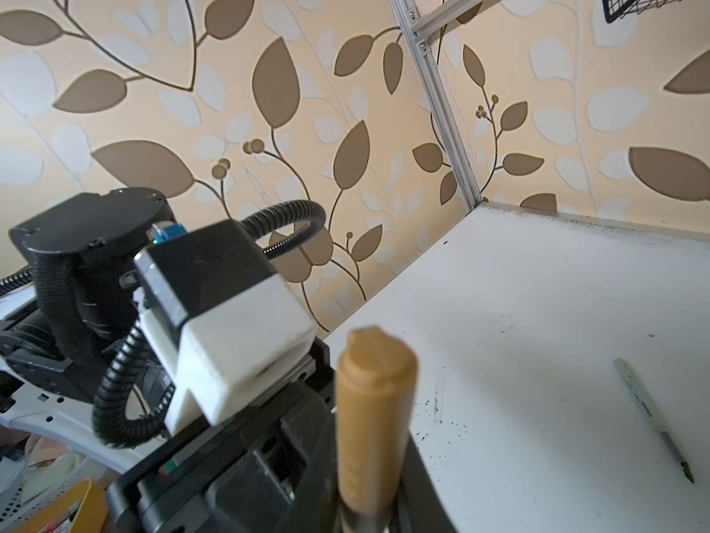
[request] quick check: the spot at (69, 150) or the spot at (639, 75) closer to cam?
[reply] the spot at (639, 75)
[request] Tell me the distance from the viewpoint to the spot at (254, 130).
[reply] 24.8 inches
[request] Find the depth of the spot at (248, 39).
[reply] 22.9 inches
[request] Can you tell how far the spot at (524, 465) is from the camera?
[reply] 13.2 inches
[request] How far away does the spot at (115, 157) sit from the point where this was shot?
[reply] 22.0 inches
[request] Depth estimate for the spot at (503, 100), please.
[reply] 24.0 inches
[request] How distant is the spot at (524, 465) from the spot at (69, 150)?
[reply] 32.5 inches
